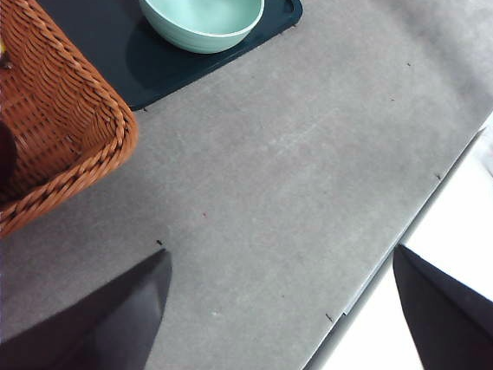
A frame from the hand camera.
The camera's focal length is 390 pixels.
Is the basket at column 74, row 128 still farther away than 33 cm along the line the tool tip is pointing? Nope
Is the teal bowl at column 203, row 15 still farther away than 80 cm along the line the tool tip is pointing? Nope
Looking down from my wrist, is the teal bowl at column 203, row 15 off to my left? Yep
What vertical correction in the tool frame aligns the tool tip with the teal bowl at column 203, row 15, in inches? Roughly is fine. up by 3
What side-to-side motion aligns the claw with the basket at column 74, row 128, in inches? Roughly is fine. left by 7
